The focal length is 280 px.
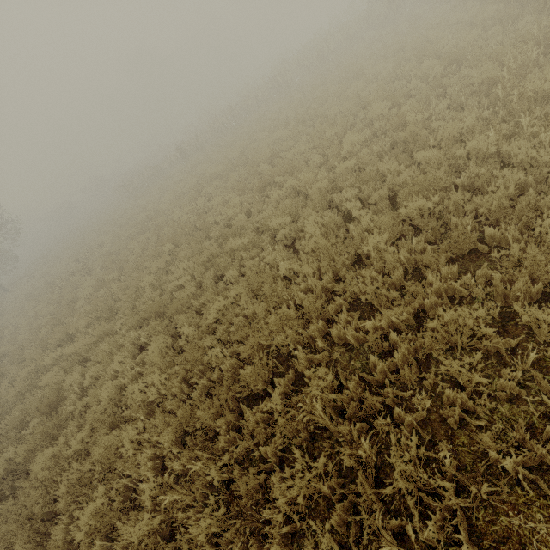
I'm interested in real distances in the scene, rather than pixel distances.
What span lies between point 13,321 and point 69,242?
50.1 ft

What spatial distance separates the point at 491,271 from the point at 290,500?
391 centimetres

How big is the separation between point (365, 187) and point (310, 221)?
1796mm

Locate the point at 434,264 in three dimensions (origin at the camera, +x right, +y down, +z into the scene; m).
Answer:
(2.48, -0.17, 4.27)

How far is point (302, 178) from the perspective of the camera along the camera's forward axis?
845cm

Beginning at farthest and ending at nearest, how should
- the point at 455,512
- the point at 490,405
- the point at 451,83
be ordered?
the point at 451,83, the point at 490,405, the point at 455,512

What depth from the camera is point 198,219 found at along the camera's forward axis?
11.3 meters

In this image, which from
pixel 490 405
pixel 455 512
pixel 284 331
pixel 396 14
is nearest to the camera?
pixel 455 512

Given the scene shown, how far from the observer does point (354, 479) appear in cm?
319

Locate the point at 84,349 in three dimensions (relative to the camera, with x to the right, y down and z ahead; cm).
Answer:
(-586, 229, 846)

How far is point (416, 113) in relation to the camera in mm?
7887

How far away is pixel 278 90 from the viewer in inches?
977

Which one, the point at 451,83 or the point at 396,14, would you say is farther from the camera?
the point at 396,14

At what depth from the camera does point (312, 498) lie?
3.28 meters

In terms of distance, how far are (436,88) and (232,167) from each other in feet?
30.3

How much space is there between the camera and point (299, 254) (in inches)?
267

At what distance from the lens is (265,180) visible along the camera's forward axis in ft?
32.8

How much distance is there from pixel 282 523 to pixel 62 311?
44.2 ft

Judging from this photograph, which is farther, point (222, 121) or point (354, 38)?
point (222, 121)

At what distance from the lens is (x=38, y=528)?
4.68m

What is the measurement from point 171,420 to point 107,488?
1430 millimetres

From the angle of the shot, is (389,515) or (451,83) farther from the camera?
(451,83)

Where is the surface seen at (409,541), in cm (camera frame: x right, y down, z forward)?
(129, 256, 264)
